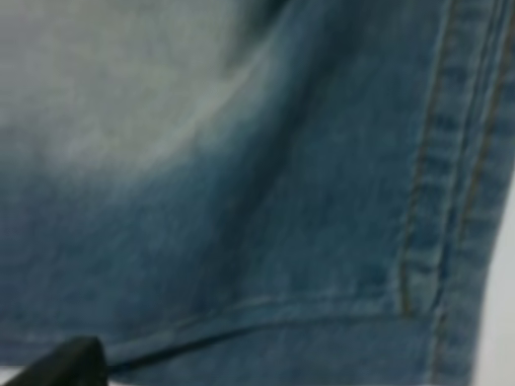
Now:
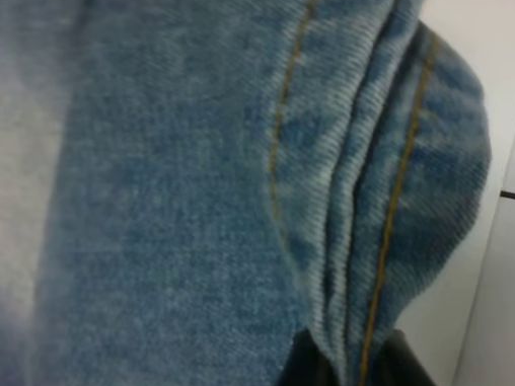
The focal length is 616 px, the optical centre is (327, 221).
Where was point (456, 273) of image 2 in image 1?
out of view
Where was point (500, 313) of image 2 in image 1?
out of view
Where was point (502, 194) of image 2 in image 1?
out of view
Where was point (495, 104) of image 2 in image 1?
out of view
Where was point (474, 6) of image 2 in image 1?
out of view
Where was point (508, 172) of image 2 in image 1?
out of view
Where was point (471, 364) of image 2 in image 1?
out of view
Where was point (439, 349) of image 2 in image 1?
out of view
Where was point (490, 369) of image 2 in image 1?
out of view
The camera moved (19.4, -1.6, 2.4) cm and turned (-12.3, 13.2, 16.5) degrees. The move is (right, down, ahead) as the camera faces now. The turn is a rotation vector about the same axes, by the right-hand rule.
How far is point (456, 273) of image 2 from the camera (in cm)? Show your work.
Match in image 1: out of view, so can't triangulate
Depth ≈ 39.4 cm
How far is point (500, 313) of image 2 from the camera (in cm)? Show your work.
Match in image 1: out of view, so can't triangulate
Depth ≈ 37.4 cm
